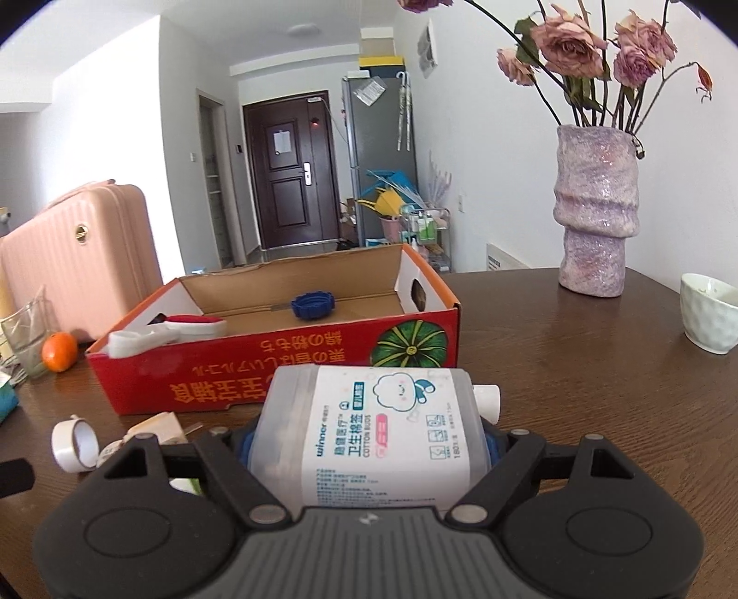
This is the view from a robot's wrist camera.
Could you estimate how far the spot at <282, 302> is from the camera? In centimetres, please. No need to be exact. Depth: 46 cm.
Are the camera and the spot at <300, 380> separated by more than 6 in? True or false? false
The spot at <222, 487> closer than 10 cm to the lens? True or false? true
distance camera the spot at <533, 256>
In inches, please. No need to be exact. Maybe 40 in.
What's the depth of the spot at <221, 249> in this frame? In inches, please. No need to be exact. 133 in or so.
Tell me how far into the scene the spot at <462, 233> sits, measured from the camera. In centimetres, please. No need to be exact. 172 cm, roughly.
